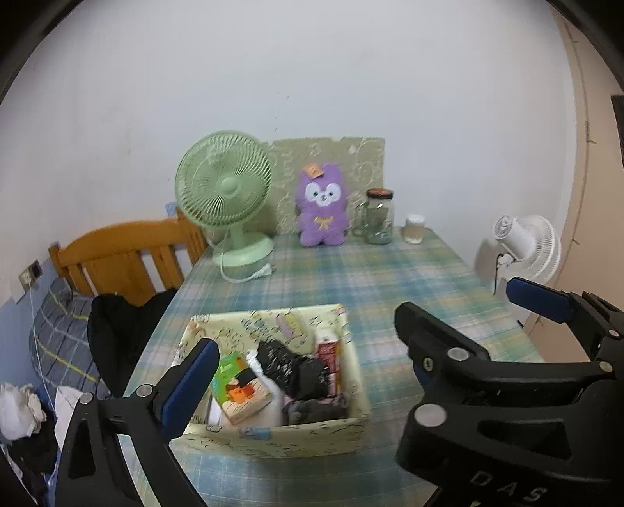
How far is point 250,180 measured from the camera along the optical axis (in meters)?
0.48

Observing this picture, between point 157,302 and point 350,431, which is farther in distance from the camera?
point 157,302

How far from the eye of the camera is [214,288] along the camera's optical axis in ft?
1.66

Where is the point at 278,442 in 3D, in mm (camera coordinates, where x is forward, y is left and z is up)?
(172, 32, -150)

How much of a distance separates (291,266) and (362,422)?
431mm

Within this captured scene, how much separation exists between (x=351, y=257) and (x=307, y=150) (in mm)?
323

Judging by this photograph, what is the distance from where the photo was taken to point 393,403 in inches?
10.43

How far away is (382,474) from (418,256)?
1.662 feet

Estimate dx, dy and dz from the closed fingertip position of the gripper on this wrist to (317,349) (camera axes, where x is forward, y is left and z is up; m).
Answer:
(0.120, -0.004, -0.048)

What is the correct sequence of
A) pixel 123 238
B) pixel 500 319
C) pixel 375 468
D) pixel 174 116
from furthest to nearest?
1. pixel 123 238
2. pixel 174 116
3. pixel 500 319
4. pixel 375 468

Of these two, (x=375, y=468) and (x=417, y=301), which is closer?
(x=375, y=468)

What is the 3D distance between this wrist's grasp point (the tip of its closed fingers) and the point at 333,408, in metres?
0.13

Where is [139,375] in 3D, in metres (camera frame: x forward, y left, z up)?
(0.298, 0.294, -0.173)

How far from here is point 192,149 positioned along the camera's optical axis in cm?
38.0

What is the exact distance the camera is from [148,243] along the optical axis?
2.241 feet

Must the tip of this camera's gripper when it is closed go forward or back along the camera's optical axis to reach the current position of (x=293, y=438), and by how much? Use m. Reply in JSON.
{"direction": "forward", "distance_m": 0.035}

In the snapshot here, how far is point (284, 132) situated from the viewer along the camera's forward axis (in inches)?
22.57

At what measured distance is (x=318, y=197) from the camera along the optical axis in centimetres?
59.7

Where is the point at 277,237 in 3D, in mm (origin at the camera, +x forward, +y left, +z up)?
(709, 109, 105)

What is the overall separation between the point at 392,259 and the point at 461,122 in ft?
1.75

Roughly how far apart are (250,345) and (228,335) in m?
0.03

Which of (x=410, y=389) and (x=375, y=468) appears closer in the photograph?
(x=375, y=468)

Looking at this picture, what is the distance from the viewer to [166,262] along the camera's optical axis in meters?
0.73

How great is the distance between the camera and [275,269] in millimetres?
556

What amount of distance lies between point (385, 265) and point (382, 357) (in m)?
0.26

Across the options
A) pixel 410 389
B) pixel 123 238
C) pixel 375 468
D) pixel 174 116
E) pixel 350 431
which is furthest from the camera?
pixel 123 238

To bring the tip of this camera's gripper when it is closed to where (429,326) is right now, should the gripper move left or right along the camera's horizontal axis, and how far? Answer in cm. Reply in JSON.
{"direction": "right", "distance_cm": 4.5}
